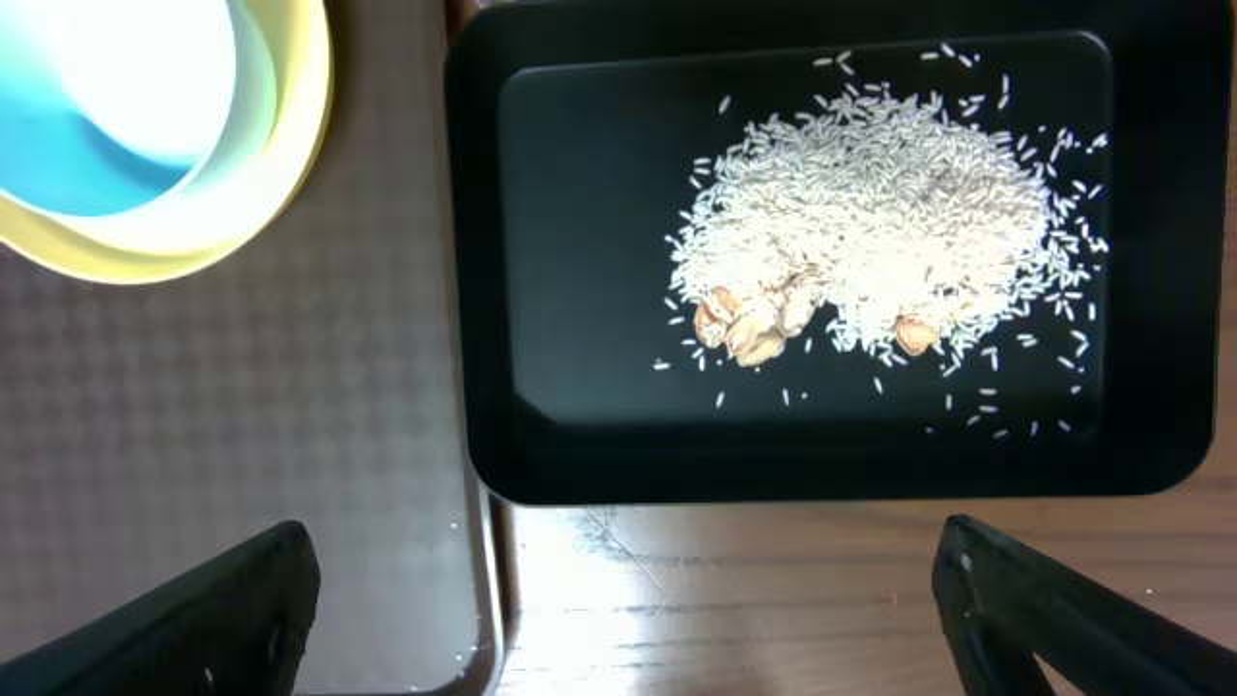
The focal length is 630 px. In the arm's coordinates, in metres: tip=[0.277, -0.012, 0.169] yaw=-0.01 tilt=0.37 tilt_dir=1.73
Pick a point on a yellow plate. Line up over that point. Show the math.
Yellow plate: pixel (41, 238)
Going straight down, the gripper lands at: (642, 401)
Offset right in the image ≈ -0.262 m
Offset up in the image ≈ 0.068 m
Image right, in the arm's axes = (cos(yaw), sin(yaw)) = (cos(-0.01), sin(-0.01)) = (1.000, -0.010)
Image up, in the arm's axes = (-sin(yaw), cos(yaw)) = (0.010, 1.000)
Move = offset right * image right + offset up * image up = -0.262 * (1.000, -0.010) + 0.068 * (0.010, 1.000) = (-0.261, 0.071) m
New position = tip + move = (0.277, -0.012) + (-0.261, 0.071) = (0.016, 0.059) m
Length of the move = sqrt((-0.261)^2 + 0.071^2) = 0.270 m
Lined up before the move (within 0.02 m)? 0.270 >= 0.02, so no
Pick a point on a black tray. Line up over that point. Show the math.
Black tray: pixel (590, 84)
Going straight down, the gripper lands at: (642, 401)
Offset right in the image ≈ -0.023 m
Offset up in the image ≈ 0.134 m
Image right, in the arm's axes = (cos(yaw), sin(yaw)) = (cos(-0.01), sin(-0.01)) = (1.000, -0.010)
Image up, in the arm's axes = (-sin(yaw), cos(yaw)) = (0.010, 1.000)
Move = offset right * image right + offset up * image up = -0.023 * (1.000, -0.010) + 0.134 * (0.010, 1.000) = (-0.022, 0.134) m
New position = tip + move = (0.277, -0.012) + (-0.022, 0.134) = (0.255, 0.122) m
Length of the move = sqrt((-0.022)^2 + 0.134^2) = 0.136 m
Lined up before the move (within 0.02 m)? 0.136 >= 0.02, so no
